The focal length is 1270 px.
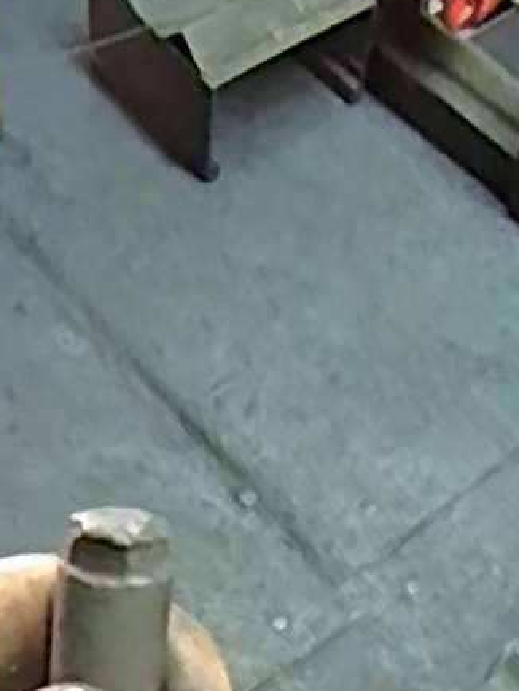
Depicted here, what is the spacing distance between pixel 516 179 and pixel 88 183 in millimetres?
242

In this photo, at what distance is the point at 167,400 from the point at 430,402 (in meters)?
0.14

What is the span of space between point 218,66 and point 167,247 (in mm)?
102

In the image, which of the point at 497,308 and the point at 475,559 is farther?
the point at 497,308

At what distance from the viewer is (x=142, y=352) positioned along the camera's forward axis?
679mm

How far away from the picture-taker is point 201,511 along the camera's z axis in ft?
2.05

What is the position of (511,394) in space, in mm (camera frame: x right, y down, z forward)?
(132, 26, 676)

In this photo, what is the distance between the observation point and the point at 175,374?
0.67 meters

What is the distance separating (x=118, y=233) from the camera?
2.383 ft

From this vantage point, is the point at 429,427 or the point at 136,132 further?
the point at 136,132

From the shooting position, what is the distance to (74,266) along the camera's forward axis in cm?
71.0

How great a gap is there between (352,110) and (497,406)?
21.8 cm

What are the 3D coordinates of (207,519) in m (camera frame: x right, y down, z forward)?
(-0.025, 0.086, 0.621)

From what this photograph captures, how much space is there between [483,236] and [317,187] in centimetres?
9.9

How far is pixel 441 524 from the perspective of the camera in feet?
2.05

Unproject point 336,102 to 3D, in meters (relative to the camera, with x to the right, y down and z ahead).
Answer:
(0.046, -0.145, 0.784)

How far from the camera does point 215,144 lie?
2.495 feet

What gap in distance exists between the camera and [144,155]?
759 mm

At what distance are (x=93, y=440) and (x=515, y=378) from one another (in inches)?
8.85

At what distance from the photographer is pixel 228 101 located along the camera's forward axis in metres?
0.78

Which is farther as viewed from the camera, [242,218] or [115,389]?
[242,218]
